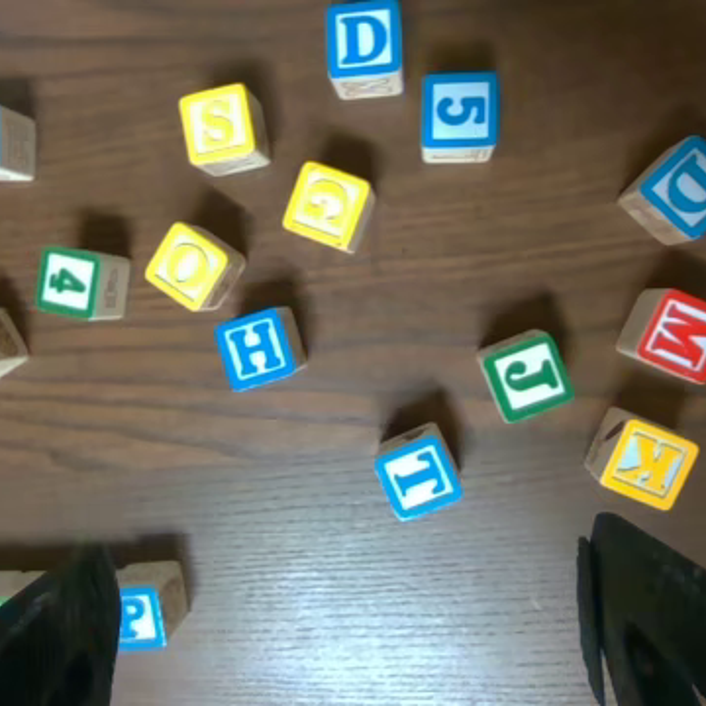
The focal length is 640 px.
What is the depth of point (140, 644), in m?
0.301
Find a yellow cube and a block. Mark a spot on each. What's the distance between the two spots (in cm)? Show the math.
Yellow cube: at (332, 197), depth ~ 27.0 cm
Block: at (689, 187), depth ~ 24.8 cm
Difference across the image ~ 14.0 cm
Depth difference = 27.0 - 24.8 = 2.2 cm
Total distance = sqrt(difference across the image**2 + depth difference**2) = sqrt(14.0**2 + 2.2**2) = 14.2 cm
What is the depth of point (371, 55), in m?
0.263
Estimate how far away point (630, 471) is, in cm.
25.9
